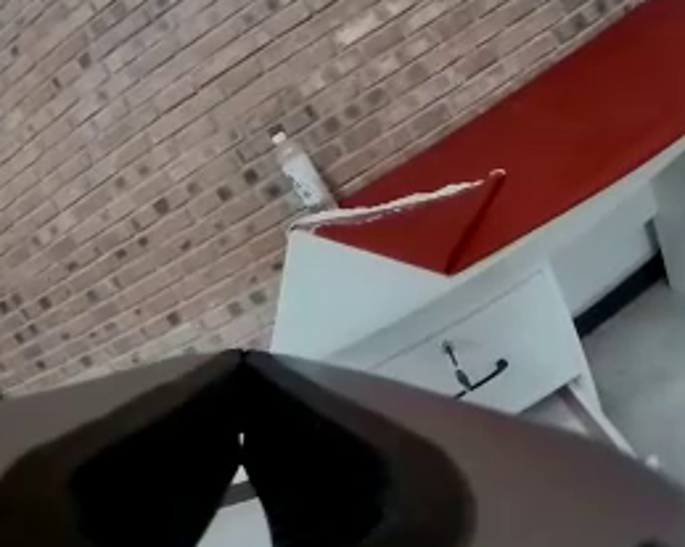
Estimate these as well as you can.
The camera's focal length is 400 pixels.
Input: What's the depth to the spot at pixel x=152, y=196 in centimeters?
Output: 98.6
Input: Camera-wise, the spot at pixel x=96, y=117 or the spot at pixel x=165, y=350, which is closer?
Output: spot at pixel x=96, y=117
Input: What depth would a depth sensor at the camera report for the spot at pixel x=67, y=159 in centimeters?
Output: 92.1
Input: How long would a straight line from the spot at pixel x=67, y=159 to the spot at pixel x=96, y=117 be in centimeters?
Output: 16.0
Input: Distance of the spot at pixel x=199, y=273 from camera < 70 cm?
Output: no
